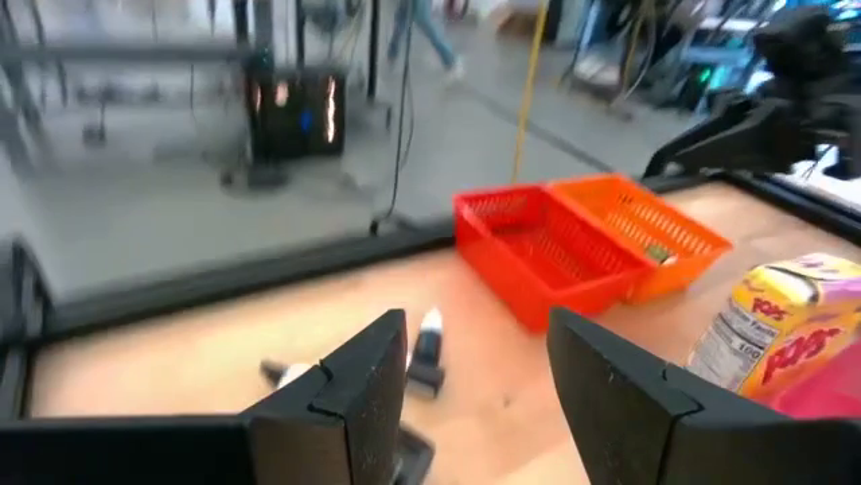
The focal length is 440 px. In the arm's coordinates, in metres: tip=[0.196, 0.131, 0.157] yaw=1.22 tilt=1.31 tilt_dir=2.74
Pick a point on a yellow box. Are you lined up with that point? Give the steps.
Yellow box: at (784, 325)
Spot straight below the gripper: below the image
Offset right in the image ≈ 0.193 m
Offset up in the image ≈ 0.088 m
Image right, in the arm's axes = (cos(yaw), sin(yaw)) = (cos(1.22), sin(1.22)) = (0.344, 0.939)
Image up, in the arm's axes = (-sin(yaw), cos(yaw)) = (-0.939, 0.344)
Move = offset right · image right + offset up · image up = 0.193 · (0.344, 0.939) + 0.088 · (-0.939, 0.344) = (-0.016, 0.211) m
Target = tip + move = (0.196, 0.131) + (-0.016, 0.211) = (0.180, 0.342) m
Length of the move = √((-0.016)² + 0.211²) = 0.212 m
Lined up (within 0.02 m)? 0.212 ≥ 0.02, so no
